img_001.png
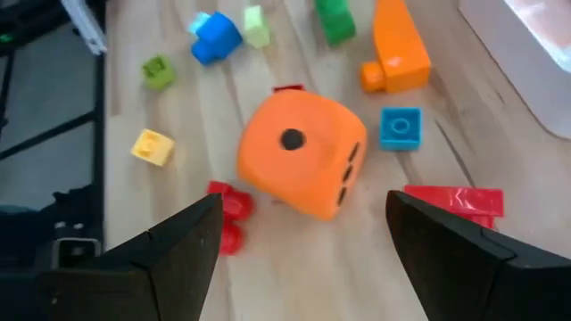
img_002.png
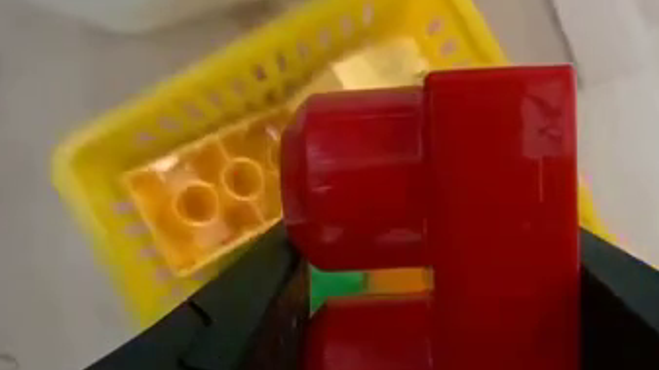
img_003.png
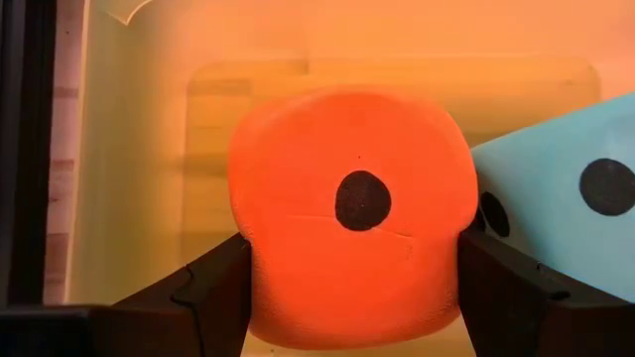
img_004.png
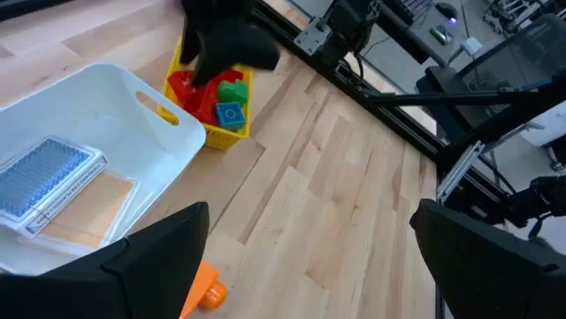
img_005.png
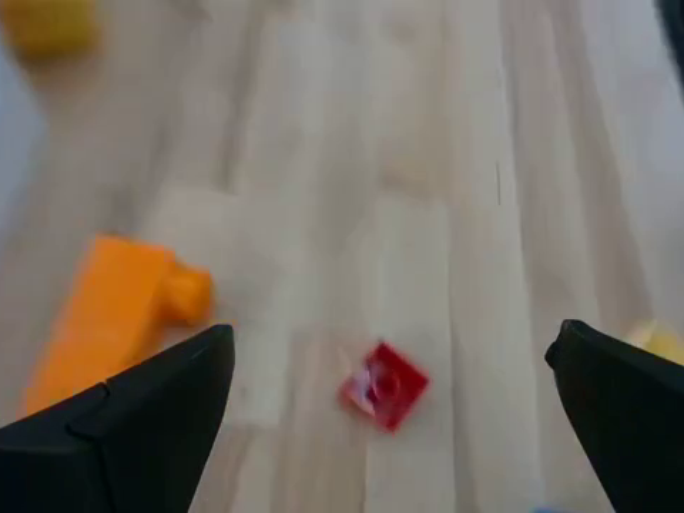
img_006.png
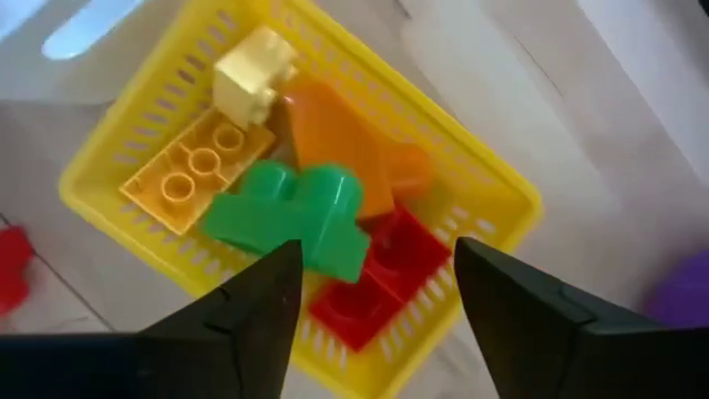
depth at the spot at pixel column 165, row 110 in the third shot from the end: 13 inches
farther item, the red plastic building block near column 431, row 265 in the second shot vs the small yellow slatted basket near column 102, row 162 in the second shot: the small yellow slatted basket
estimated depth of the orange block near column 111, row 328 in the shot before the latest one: 8 inches
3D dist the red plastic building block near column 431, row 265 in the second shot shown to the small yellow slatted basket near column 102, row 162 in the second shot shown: 4 inches
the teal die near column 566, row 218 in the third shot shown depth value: 4 inches
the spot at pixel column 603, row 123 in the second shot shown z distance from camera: 9 inches
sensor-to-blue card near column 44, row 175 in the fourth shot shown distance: 10 inches
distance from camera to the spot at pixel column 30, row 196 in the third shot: 7 inches
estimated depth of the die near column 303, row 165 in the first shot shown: 8 inches
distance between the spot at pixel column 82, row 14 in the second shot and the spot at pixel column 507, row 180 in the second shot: 6 inches
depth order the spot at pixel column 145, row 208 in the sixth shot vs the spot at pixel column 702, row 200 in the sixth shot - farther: the spot at pixel column 702, row 200 in the sixth shot
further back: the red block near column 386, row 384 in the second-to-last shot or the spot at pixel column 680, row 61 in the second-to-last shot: the spot at pixel column 680, row 61 in the second-to-last shot
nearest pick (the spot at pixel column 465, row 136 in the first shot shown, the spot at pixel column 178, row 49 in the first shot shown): the spot at pixel column 465, row 136 in the first shot shown
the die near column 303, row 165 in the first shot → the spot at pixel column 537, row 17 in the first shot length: 9 inches
